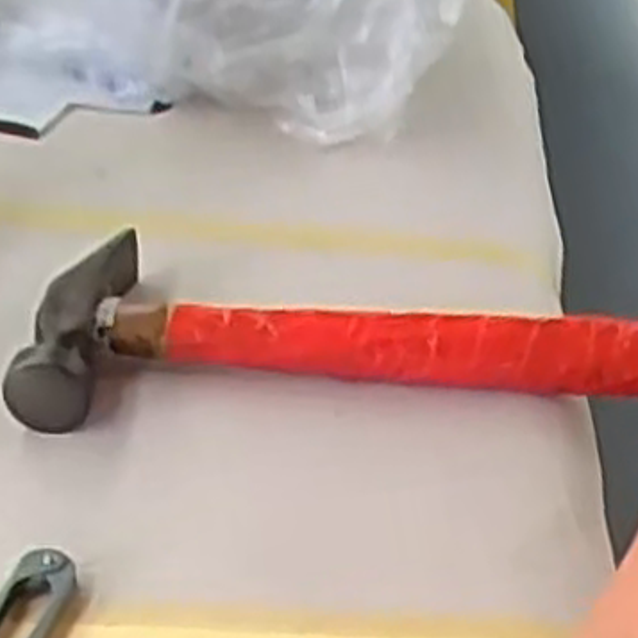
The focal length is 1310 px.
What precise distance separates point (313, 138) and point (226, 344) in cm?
17.0

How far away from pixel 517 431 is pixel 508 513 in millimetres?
47

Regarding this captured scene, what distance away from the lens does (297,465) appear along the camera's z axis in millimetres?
425

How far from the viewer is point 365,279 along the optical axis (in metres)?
0.54

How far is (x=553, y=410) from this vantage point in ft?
1.51

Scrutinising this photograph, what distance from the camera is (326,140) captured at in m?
0.60

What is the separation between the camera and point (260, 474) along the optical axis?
419 millimetres

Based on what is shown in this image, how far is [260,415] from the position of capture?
0.45 meters

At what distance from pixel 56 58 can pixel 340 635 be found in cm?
37.1

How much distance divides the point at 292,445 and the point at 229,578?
6.3 cm

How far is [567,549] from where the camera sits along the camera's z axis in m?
0.40

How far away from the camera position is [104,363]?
45.1cm

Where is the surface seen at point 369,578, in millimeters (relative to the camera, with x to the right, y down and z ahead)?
(15, 77, 384)

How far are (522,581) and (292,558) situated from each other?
0.228ft

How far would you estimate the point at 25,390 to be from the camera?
427 mm

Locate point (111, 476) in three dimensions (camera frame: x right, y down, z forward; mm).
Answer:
(-66, 51, 418)

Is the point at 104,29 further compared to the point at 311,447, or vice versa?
the point at 104,29

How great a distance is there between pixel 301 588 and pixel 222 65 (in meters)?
0.30

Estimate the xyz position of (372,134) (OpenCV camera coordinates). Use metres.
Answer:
(0.024, -0.082, 0.591)

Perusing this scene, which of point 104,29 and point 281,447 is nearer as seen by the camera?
point 281,447
